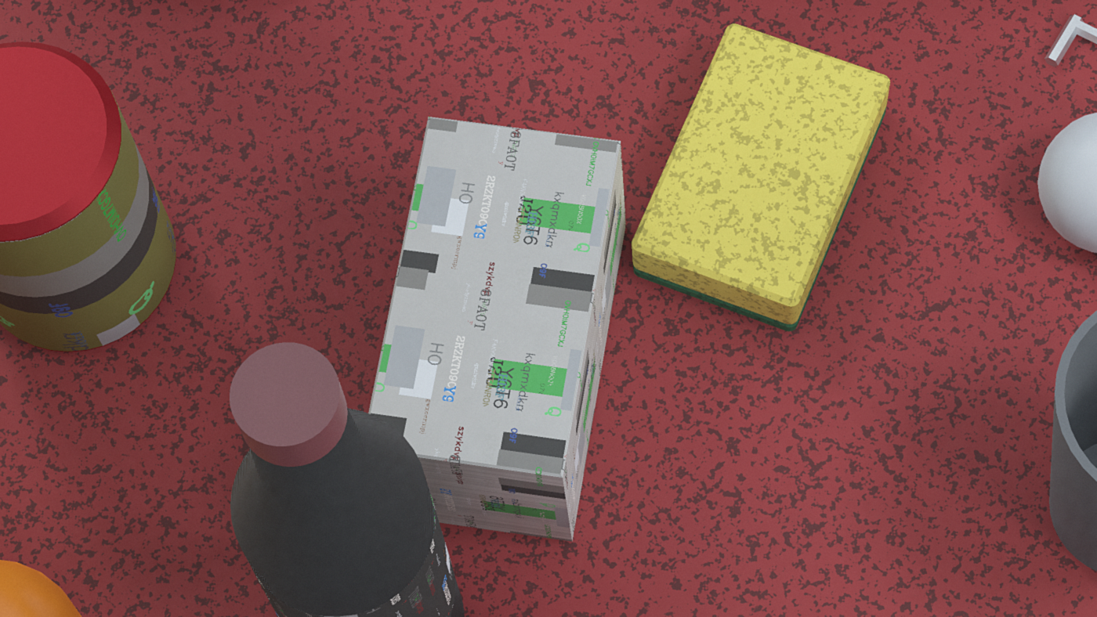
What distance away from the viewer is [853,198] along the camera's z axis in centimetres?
98.6

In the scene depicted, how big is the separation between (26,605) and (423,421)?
0.145 metres

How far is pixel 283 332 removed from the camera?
0.977 meters

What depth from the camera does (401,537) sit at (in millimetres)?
793

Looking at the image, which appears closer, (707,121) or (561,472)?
(561,472)

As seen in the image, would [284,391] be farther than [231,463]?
No

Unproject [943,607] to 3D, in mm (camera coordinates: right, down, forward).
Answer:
(137, 104, 926)

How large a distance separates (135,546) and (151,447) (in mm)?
37

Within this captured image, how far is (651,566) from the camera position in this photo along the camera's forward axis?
937mm

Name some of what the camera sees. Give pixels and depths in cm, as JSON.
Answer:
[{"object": "sponge", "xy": [760, 177], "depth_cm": 96.1}]

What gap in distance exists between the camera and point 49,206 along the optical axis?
87.9 cm

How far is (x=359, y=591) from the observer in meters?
0.797

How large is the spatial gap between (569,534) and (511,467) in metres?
0.066

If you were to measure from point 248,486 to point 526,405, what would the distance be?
13.2 centimetres

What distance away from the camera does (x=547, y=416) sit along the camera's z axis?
882 millimetres

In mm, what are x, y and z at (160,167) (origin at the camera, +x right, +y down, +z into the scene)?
(-146, -53, 1005)

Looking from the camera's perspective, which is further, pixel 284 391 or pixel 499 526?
pixel 499 526

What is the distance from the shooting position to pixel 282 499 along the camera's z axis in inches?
29.93
